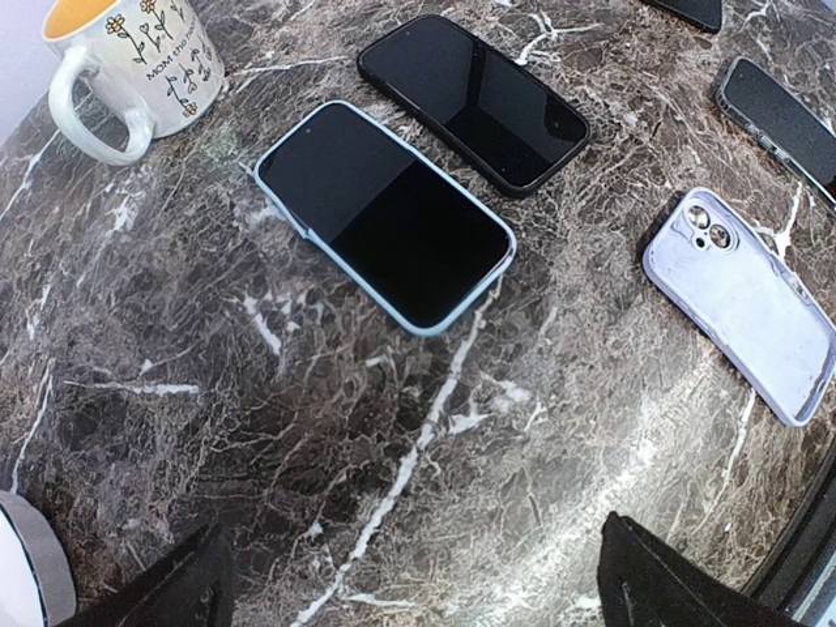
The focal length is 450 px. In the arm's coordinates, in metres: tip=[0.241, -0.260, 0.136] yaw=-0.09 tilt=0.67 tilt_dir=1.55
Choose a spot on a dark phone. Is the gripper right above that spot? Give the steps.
Dark phone: at (753, 98)
Where the gripper would land: (431, 486)
Error right in the picture ≈ 0.253 m
Error up in the picture ≈ 0.240 m
Picture right, in the arm's axes = (cos(yaw), sin(yaw)) = (cos(-0.09), sin(-0.09)) = (0.996, -0.090)
Picture up, in the arm's axes = (-sin(yaw), cos(yaw)) = (0.090, 0.996)
Move = error right × picture right + error up × picture up = 0.253 × (0.996, -0.090) + 0.240 × (0.090, 0.996) = (0.274, 0.216) m
Target = tip + move = (0.241, -0.260) + (0.274, 0.216) = (0.515, -0.044) m
Distance to move = √(0.274² + 0.216²) = 0.349 m
Lined up (within 0.02 m)? 0.349 ≥ 0.02, so no
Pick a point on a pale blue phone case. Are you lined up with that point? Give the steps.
Pale blue phone case: at (301, 227)
Where the gripper would land: (431, 486)
Error right in the picture ≈ -0.065 m
Error up in the picture ≈ 0.136 m
Picture right, in the arm's axes = (cos(yaw), sin(yaw)) = (cos(-0.09), sin(-0.09)) = (0.996, -0.090)
Picture up, in the arm's axes = (-sin(yaw), cos(yaw)) = (0.090, 0.996)
Move = error right × picture right + error up × picture up = -0.065 × (0.996, -0.090) + 0.136 × (0.090, 0.996) = (-0.053, 0.141) m
Target = tip + move = (0.241, -0.260) + (-0.053, 0.141) = (0.188, -0.119) m
Distance to move = √((-0.053)² + 0.141²) = 0.151 m
Lined up (within 0.02 m)? 0.151 ≥ 0.02, so no
